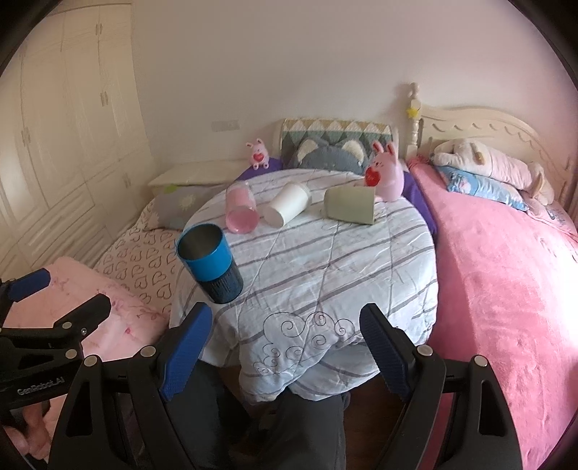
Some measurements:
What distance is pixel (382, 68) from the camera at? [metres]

approx. 0.900 m

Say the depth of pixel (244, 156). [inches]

approx. 63.0 in

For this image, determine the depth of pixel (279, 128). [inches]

approx. 48.6 in

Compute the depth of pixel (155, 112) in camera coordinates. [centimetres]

approx. 149.9 cm

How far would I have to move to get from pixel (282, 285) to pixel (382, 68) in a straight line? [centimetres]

approx. 138.4 cm

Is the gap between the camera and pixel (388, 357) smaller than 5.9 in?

yes

